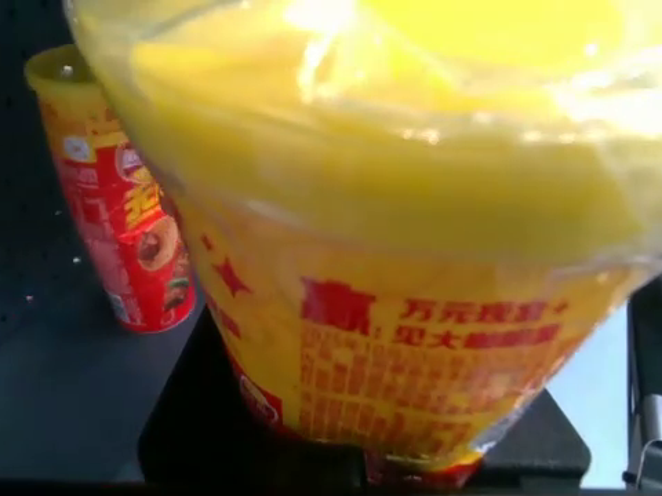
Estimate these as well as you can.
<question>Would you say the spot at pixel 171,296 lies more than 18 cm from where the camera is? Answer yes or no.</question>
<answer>Yes.</answer>
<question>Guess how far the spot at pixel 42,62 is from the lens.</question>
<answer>24.4 cm.</answer>
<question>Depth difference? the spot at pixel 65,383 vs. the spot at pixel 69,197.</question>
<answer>About 4.4 cm further away.</answer>
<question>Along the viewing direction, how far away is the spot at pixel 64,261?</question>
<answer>Somewhere near 37.4 cm.</answer>
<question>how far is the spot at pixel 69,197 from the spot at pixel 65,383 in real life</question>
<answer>Straight line: 14.2 cm.</answer>
